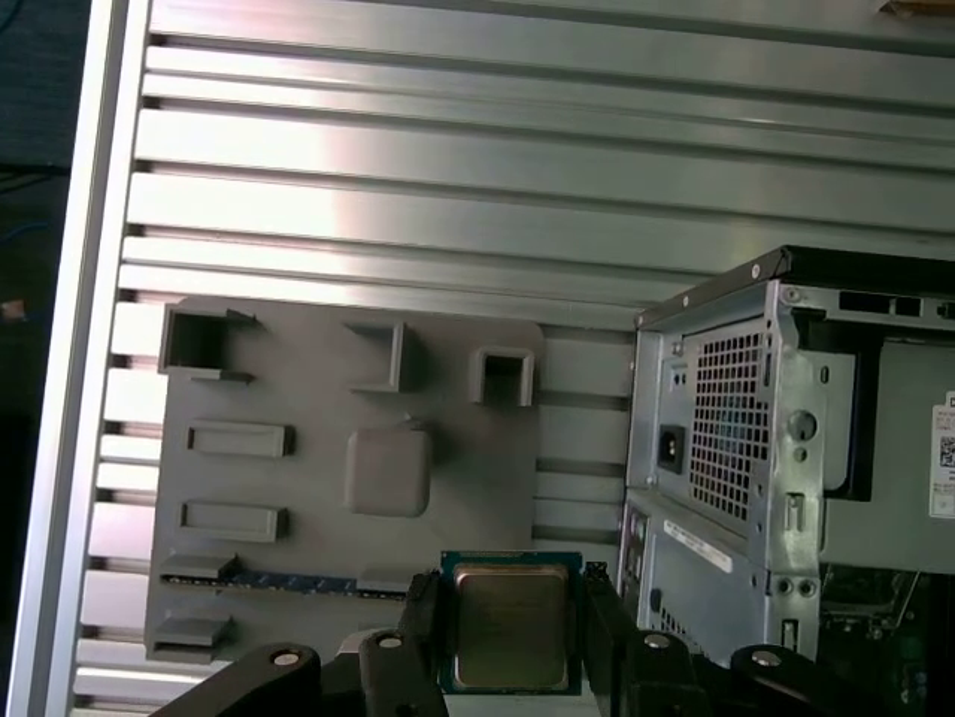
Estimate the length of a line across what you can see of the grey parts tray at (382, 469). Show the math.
Actual size ≈ 21.5 cm
Edge pixels: (160, 477), (531, 498)
Size in the image = √((531 − 160)² + (498 − 477)²) = 372 px
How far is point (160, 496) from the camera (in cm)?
33.9
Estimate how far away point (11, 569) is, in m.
1.154
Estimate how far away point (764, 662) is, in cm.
10.4
